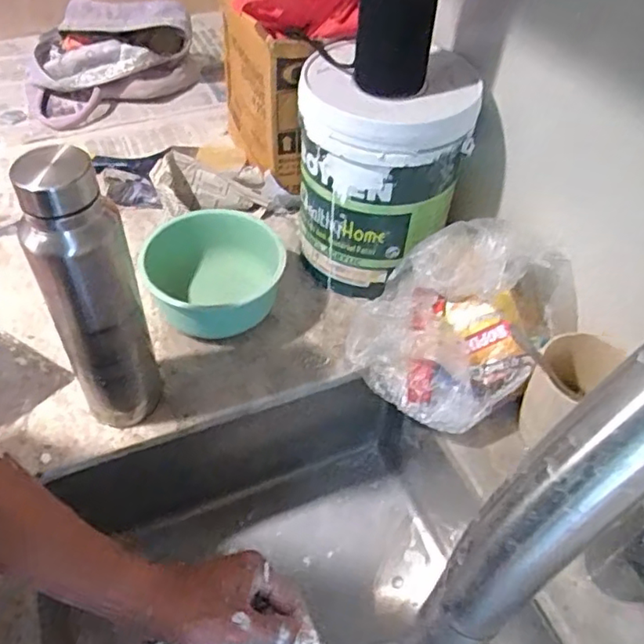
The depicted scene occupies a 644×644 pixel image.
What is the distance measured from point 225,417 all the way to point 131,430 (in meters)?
0.088

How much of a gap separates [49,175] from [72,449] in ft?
0.902

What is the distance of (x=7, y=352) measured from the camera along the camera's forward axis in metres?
0.605

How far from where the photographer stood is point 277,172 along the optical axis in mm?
738

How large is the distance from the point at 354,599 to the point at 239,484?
18.2 cm

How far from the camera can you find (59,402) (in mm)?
572

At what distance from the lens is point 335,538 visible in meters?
0.734

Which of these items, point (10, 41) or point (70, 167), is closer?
point (70, 167)

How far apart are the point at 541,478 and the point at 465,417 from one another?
40.0cm

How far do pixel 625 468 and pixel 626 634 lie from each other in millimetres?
414

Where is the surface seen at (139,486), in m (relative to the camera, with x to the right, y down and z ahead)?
(-0.213, 0.189, 0.698)

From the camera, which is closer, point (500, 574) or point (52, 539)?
point (500, 574)

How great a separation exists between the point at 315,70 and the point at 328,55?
37 millimetres

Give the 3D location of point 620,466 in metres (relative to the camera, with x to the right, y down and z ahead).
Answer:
(0.068, 0.033, 0.142)

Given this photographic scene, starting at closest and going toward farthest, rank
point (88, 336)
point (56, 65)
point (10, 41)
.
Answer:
point (88, 336)
point (56, 65)
point (10, 41)

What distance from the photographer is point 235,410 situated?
0.583 metres

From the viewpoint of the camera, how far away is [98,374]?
1.617 ft

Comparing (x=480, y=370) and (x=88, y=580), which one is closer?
(x=88, y=580)

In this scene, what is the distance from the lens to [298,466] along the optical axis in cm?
75.9

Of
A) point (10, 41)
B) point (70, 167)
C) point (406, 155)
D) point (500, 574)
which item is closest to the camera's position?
point (500, 574)

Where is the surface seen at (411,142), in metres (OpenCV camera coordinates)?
(0.079, -0.160, 0.522)

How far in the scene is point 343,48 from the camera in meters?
0.593

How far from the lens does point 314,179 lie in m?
0.595
